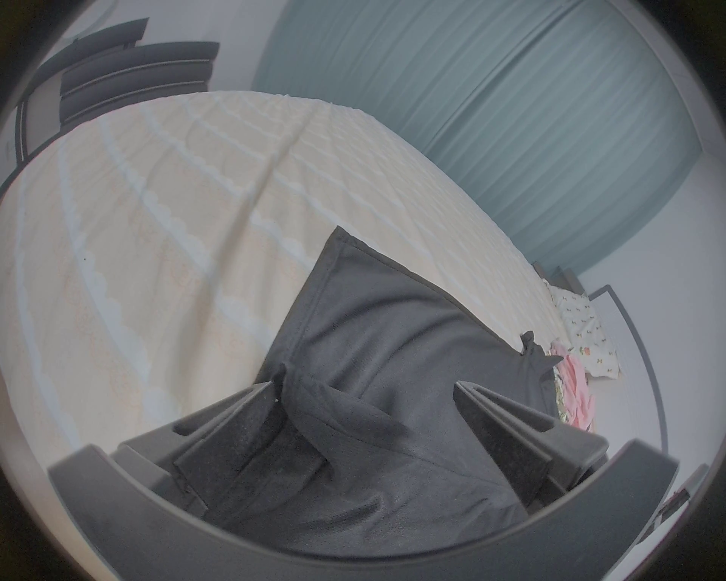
### What is the distance between the camera and pixel (458, 274)? Give it in m.
about 0.319m

### Compute the depth of pixel (469, 299) in camera coordinates. Give it in m.
about 0.295m

### distance pixel (469, 299) and pixel (531, 305)
Give it in m.
about 0.480m

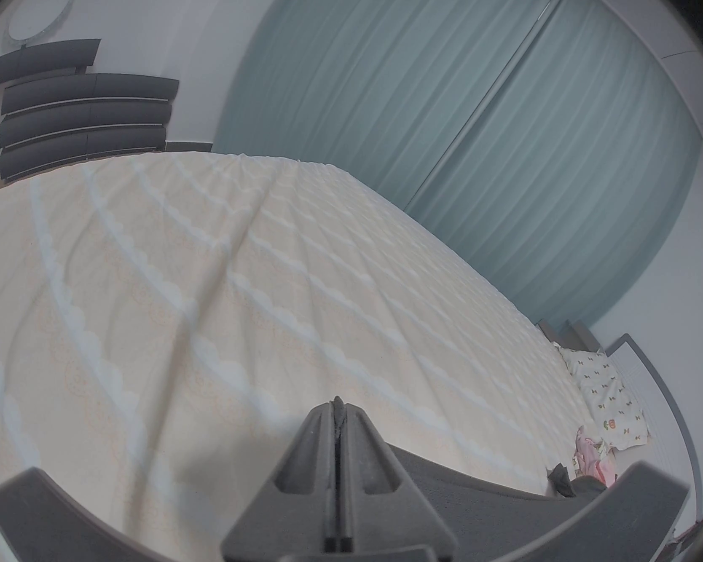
### What is the distance between the camera and pixel (255, 478)? Give it in m.
about 0.089m

### Compute the depth of pixel (252, 139) in camera coordinates. Give it in m.
about 1.454m

### distance pixel (277, 440) and pixel (508, 298)
Give it in m.
about 1.636m

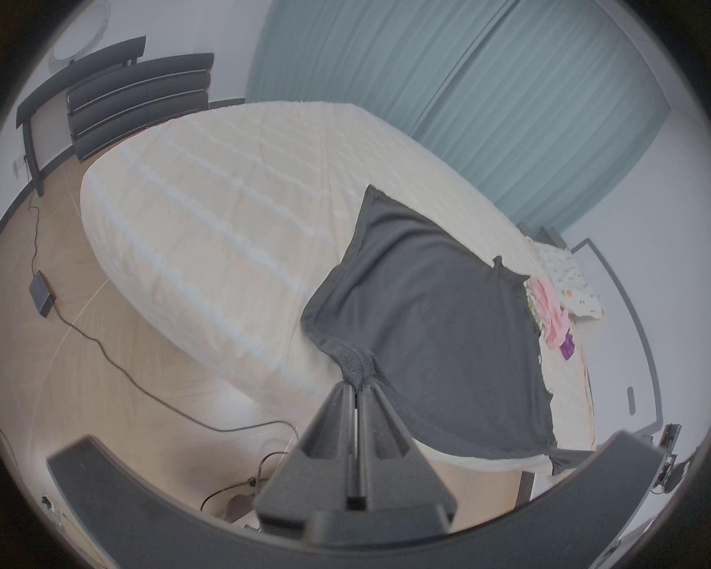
### What is the distance between the camera and pixel (336, 309)? Give it in m.
about 0.196m

### Compute the depth of pixel (255, 433) in camera coordinates. Give it in m.
about 0.399m

### distance pixel (354, 233) and pixel (253, 338)
Give it in m.
about 0.191m

